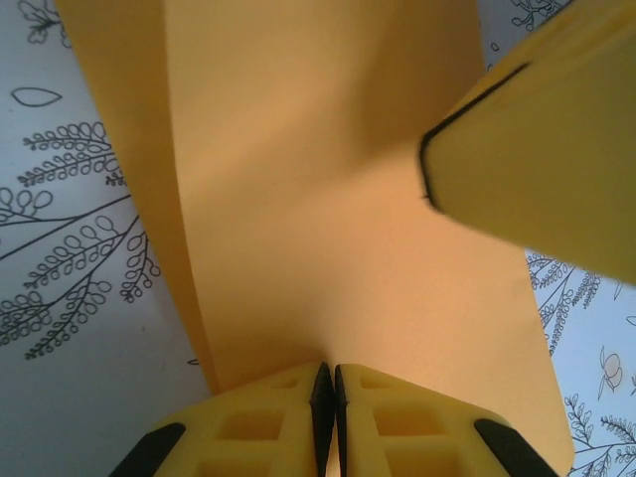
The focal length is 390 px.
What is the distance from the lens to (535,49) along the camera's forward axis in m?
0.065

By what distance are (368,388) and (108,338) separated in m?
0.052

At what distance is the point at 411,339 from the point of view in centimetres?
10.7

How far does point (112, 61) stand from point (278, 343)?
0.219 feet

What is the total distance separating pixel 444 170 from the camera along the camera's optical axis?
0.066 meters

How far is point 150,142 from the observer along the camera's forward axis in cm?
7.6

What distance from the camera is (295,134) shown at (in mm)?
89

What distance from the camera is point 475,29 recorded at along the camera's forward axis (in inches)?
4.35

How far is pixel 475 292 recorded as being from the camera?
115mm

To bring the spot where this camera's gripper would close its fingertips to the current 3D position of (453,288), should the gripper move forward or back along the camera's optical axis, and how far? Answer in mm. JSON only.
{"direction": "forward", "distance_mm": 18}

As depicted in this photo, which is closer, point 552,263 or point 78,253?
point 78,253

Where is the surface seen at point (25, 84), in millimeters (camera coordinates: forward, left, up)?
(67, 52, 27)

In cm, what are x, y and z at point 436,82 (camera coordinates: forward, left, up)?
(10.6, -3.2, 4.3)

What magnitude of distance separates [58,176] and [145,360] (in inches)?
1.52

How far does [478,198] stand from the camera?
6.3 cm

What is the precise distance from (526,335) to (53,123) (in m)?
0.136

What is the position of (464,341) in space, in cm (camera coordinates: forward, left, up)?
(11.4, -4.2, -3.0)

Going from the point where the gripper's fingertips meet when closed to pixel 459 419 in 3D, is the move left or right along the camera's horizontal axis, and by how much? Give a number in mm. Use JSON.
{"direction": "right", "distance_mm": 21}

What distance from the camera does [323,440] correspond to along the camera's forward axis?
0.238 feet

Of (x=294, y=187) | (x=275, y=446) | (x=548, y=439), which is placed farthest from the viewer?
(x=548, y=439)

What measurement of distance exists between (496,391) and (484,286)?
1.28 inches

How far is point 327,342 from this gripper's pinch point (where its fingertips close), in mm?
9

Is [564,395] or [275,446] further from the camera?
[564,395]

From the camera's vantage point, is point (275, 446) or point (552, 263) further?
point (552, 263)

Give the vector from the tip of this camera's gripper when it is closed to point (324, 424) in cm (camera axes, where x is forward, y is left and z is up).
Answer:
(-1.7, 0.1, -0.2)

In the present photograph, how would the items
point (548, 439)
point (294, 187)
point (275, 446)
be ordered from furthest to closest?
point (548, 439), point (294, 187), point (275, 446)

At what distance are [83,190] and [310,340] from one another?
2.26 inches
